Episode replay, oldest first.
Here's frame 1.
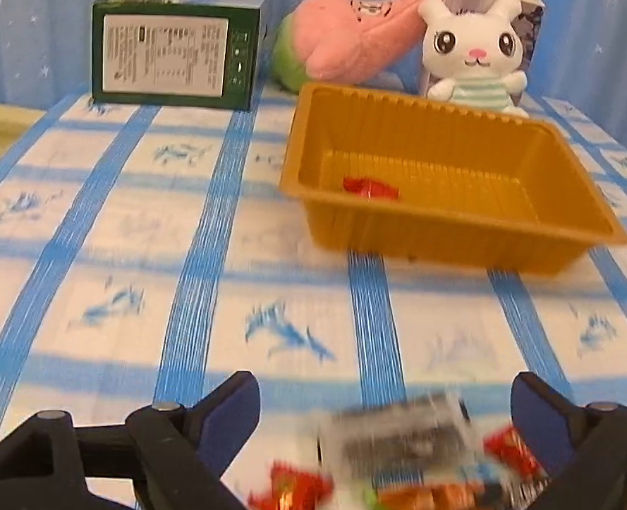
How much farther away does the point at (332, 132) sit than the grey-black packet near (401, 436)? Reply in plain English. 26.9 centimetres farther.
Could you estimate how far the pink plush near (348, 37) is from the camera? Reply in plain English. About 62.1 centimetres.
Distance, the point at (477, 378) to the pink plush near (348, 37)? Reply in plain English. The distance is about 46.8 centimetres.
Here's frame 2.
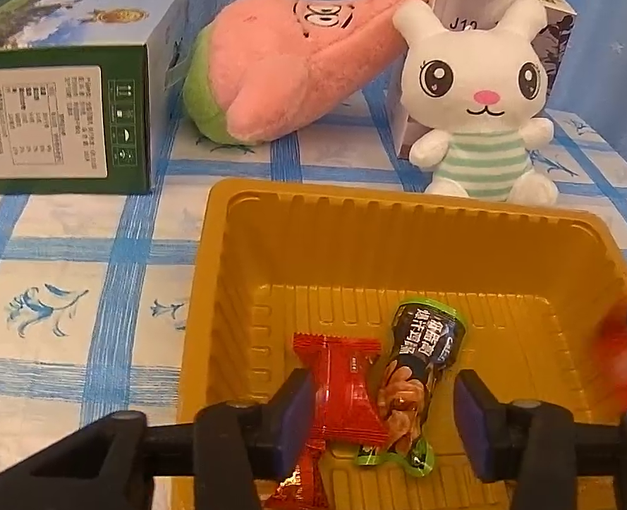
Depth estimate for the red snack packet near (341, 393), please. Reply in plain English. Estimated at 26.5 centimetres.
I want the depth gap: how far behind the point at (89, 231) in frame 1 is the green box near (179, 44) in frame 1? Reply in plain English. The green box near (179, 44) in frame 1 sits 16.4 centimetres further back.
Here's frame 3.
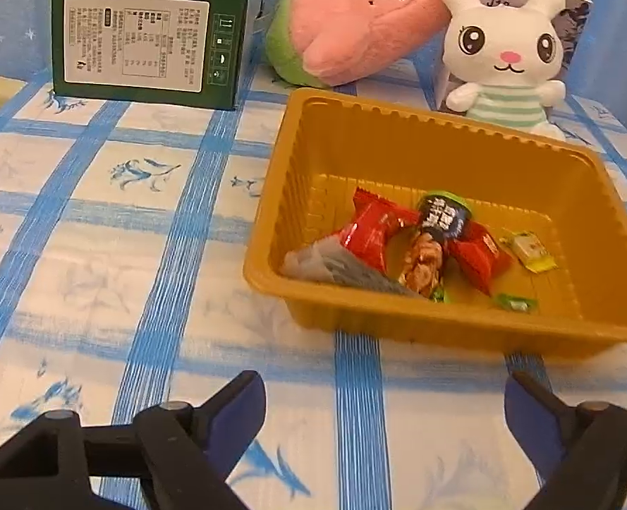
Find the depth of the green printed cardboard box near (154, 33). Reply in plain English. Around 45.8 centimetres.
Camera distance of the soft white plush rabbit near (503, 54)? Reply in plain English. About 45.6 centimetres.
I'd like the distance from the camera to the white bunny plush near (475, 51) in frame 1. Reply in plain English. About 56.1 centimetres.
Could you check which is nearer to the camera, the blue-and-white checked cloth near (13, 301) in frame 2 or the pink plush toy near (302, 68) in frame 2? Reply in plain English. That's the blue-and-white checked cloth.
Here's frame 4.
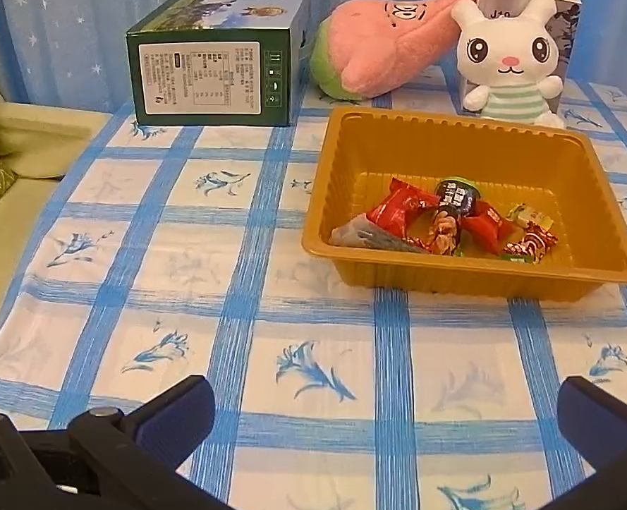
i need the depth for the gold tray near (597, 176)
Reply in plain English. 45.0 centimetres, roughly.
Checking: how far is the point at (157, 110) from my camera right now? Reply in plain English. Maybe 63.2 centimetres.
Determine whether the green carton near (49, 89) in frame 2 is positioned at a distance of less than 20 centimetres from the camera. no
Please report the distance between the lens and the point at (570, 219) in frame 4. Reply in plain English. It's 48.2 centimetres away.
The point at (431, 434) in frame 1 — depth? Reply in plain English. About 26.0 centimetres.
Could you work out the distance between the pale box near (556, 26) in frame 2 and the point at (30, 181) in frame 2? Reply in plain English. Around 47.4 centimetres.
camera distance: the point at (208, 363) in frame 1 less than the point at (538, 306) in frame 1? yes
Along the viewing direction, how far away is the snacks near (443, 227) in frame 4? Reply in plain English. Somewhere near 45.6 centimetres.
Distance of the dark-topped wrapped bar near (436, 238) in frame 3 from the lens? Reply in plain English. Close to 36.7 centimetres.
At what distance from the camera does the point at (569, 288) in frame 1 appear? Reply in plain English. It's about 40.6 centimetres away.
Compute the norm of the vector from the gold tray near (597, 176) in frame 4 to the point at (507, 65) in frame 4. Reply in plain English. The distance is about 18.2 centimetres.
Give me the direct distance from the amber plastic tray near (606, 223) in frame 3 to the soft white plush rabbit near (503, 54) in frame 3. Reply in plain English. About 19.7 centimetres, straight-line.
